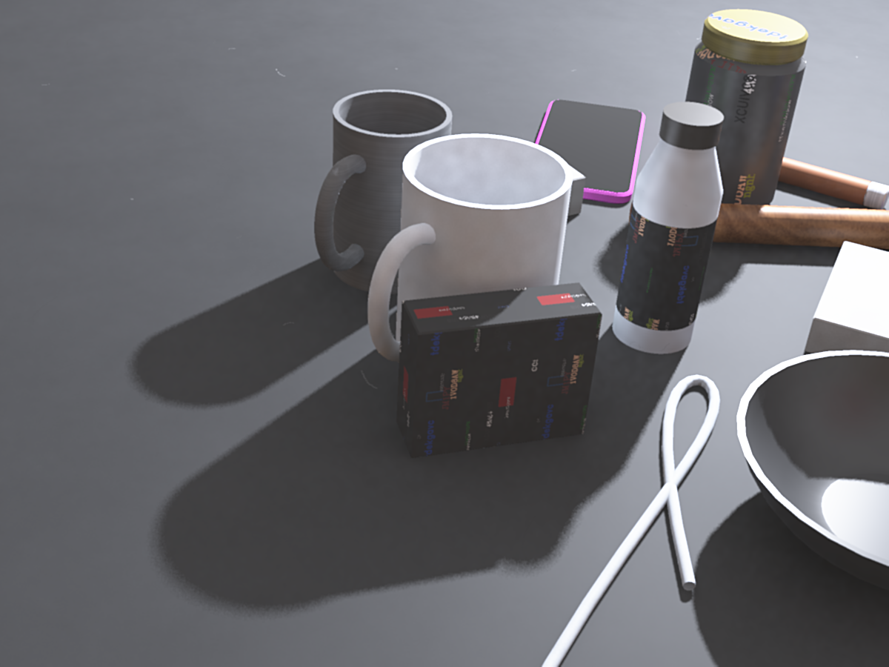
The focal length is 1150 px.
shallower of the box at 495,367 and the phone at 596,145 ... the box
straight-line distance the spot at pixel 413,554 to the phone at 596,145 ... 0.432 metres
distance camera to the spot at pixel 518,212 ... 0.530 metres
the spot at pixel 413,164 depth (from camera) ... 0.571 metres
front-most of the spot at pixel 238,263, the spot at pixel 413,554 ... the spot at pixel 413,554
